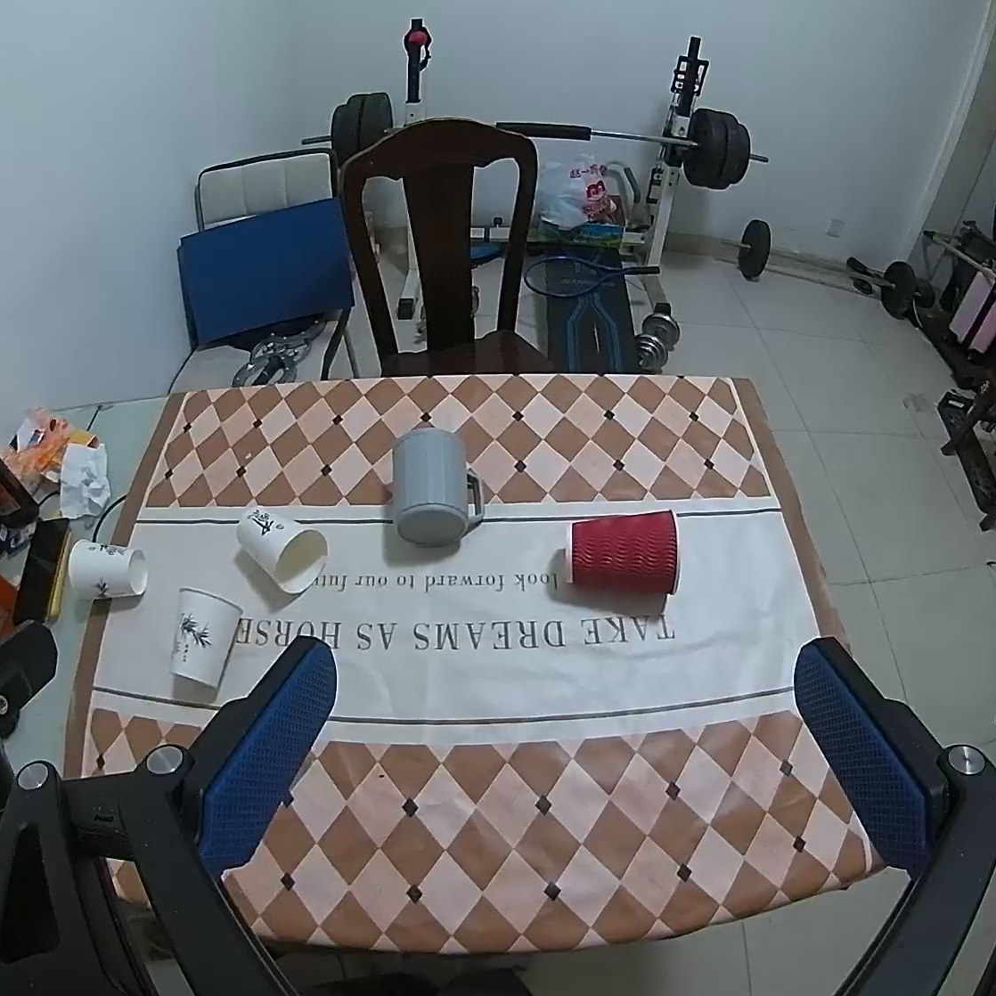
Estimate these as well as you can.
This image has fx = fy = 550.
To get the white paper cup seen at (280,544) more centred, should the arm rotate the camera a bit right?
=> No.
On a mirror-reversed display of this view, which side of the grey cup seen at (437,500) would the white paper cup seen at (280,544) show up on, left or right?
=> Right.
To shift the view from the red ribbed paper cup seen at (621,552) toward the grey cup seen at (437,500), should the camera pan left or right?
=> Left.
